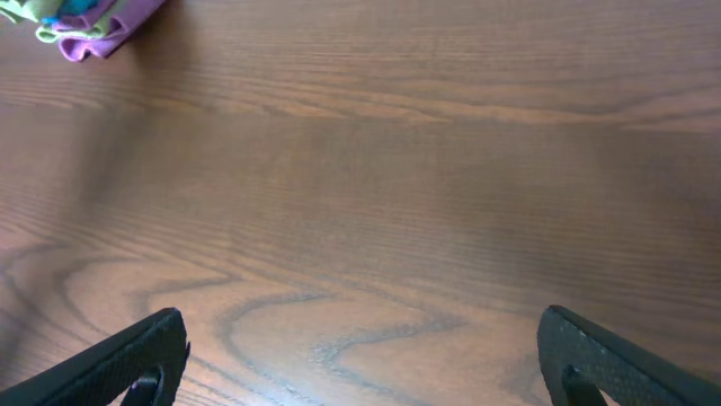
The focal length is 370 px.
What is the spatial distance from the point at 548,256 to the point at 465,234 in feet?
0.205

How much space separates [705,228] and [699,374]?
10.1 cm

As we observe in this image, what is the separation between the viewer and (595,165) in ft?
0.973

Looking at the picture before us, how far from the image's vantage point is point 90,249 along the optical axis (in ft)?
1.261

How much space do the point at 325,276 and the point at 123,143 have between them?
0.320 meters

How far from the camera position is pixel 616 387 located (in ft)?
0.211

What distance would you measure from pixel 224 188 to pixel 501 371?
0.298 m

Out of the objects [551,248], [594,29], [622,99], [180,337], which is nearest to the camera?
[180,337]

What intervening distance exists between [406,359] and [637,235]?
194mm

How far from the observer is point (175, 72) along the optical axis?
478 mm

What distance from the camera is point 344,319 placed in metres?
0.292

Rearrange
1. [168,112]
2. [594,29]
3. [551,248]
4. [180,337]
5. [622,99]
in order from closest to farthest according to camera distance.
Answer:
[180,337]
[551,248]
[622,99]
[594,29]
[168,112]

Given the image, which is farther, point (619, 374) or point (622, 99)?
point (622, 99)

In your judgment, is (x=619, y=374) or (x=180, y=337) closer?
(x=619, y=374)

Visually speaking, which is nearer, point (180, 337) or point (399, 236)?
point (180, 337)

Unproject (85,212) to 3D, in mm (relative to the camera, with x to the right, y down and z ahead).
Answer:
(-308, 13, 410)

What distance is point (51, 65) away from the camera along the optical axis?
0.558 metres

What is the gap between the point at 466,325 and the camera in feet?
0.882

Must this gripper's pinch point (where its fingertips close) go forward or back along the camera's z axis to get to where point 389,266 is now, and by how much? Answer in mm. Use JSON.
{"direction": "forward", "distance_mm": 207}

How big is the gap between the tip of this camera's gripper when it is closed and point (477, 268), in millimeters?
212

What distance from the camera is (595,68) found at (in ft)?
1.095

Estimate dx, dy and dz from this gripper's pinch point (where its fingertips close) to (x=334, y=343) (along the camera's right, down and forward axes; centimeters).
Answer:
(-1.8, 7.6, 19.1)

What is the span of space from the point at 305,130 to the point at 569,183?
0.822ft

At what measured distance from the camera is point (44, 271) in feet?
1.270

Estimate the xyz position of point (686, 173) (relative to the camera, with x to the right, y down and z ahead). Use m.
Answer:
(0.253, -0.022, 0.277)

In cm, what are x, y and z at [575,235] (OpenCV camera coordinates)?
(16.7, 2.6, 27.8)

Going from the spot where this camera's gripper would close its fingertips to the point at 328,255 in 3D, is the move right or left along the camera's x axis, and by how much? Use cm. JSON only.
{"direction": "left", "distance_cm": 2.5}
